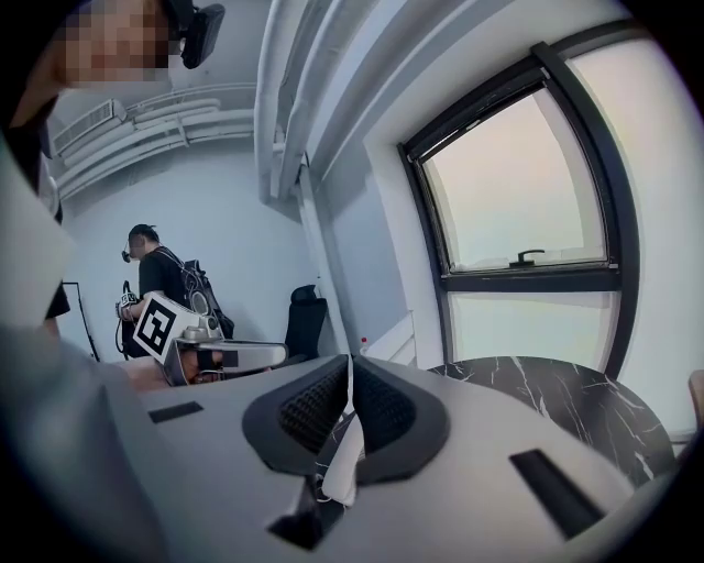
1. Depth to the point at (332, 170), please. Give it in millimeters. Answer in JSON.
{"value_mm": 1206}
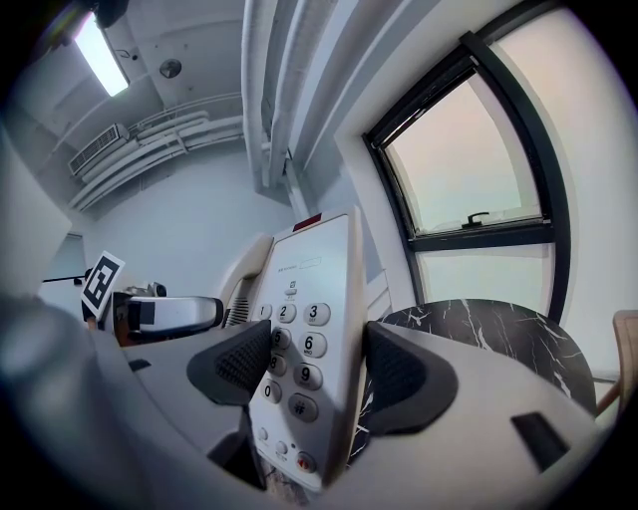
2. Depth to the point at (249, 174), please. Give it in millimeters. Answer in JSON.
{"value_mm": 1746}
